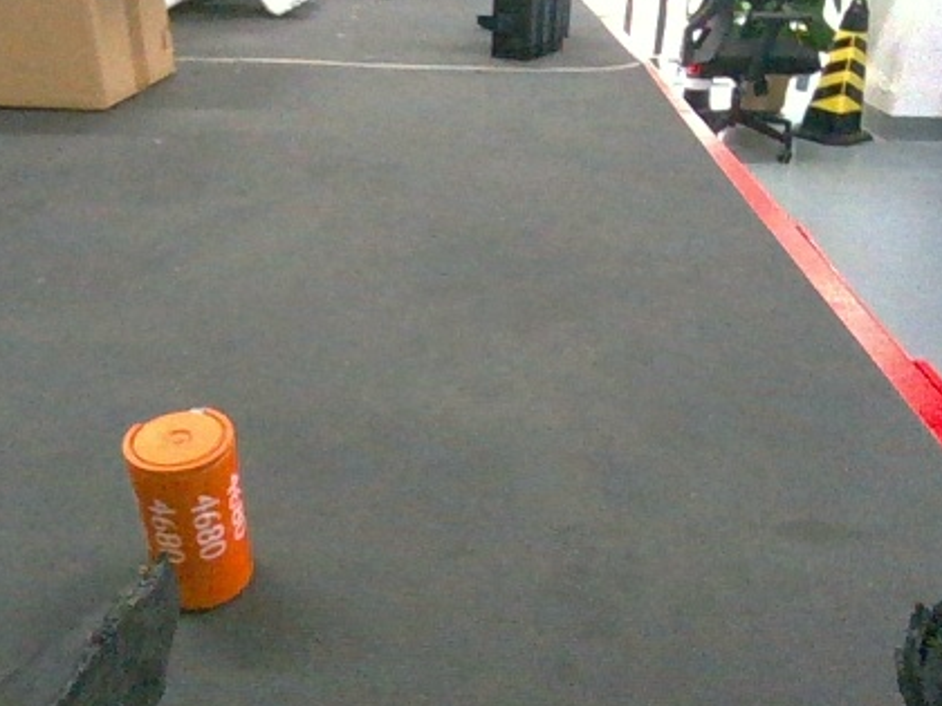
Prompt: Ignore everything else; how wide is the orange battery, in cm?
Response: 4.2

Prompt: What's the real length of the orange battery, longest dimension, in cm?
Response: 8.8

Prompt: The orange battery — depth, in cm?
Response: 36.7

